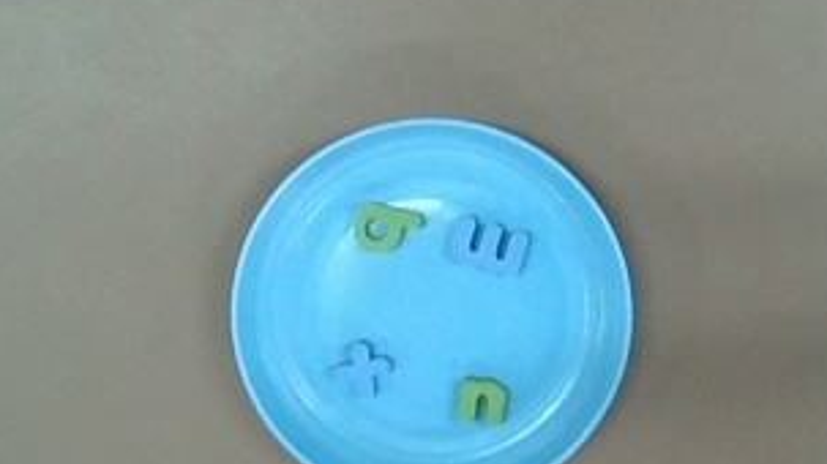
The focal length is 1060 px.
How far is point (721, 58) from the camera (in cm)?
54.0
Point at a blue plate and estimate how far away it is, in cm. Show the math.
Position in the image: (429, 309)
Endpoints: (230, 315), (631, 315)
Size in the image = 631 - 230 = 401 px
Physical size ≈ 19.9 cm
Depth = focal length × physical size / size in the image = 1060 × 19.9 / 401 = 52.6 cm
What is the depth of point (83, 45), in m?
0.519
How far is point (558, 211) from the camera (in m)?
0.538
